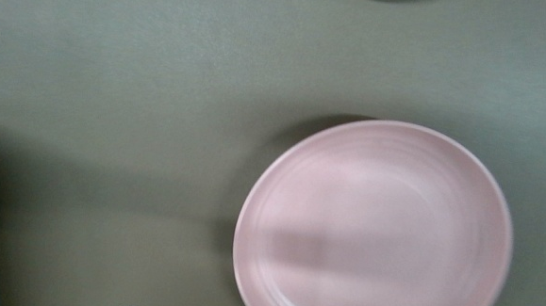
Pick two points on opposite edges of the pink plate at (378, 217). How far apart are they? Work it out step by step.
True size ≈ 20.5 cm
Opposite edges: (235, 267), (510, 218)
Size in pixels = √((510 - 235)² + (267 - 218)²) = 279 px
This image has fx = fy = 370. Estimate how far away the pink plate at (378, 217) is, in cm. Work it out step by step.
Depth = focal length × true size / size in pixels = 370 × 20.5 / 279 = 27.2 cm
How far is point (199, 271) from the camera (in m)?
0.299
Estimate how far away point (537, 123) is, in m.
0.260
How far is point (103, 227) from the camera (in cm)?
28.9
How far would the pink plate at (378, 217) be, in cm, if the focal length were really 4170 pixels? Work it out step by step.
Depth = focal length × true size / size in pixels = 4170 × 20.5 / 279 = 306.4 cm
